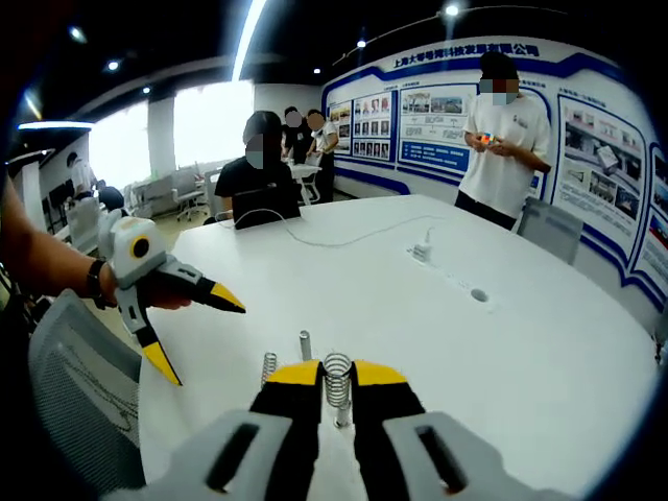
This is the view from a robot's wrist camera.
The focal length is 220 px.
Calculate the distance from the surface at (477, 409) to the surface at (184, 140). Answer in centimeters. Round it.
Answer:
approx. 502 cm
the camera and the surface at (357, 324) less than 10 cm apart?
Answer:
no
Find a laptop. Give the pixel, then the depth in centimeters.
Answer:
(263, 204), 65 cm
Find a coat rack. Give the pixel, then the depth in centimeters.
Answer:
no coat rack in this image
